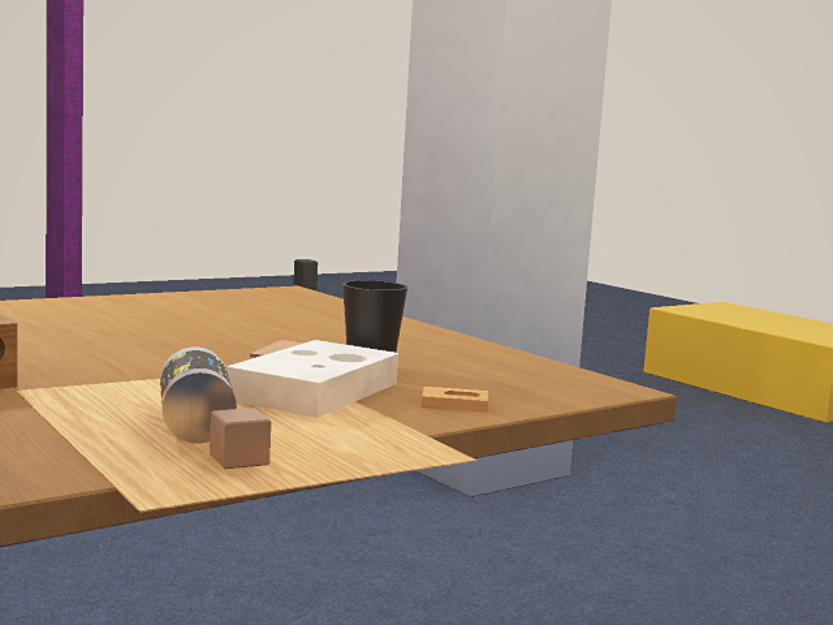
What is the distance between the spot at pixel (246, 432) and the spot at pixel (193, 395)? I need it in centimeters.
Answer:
~7.4 cm
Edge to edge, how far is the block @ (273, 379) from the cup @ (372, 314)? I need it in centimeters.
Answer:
~1.8 cm
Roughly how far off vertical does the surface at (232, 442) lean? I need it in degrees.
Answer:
~0 deg
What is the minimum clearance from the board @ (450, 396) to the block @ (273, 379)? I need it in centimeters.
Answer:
~4.3 cm
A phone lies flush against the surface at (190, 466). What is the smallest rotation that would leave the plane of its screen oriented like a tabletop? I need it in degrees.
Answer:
~0 deg
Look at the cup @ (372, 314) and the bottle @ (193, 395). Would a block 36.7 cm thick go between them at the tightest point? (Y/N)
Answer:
N
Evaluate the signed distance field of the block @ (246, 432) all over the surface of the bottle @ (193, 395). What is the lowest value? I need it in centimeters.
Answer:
~2.6 cm
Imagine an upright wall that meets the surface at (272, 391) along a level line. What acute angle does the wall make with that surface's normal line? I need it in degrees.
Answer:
~90 deg
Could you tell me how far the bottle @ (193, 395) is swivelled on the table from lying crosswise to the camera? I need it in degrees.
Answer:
~76 deg
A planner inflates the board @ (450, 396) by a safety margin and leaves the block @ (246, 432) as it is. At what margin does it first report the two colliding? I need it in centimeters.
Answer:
~21.5 cm
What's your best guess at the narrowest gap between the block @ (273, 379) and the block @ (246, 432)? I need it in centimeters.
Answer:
~11.5 cm
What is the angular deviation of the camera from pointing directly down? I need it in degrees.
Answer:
~80 deg
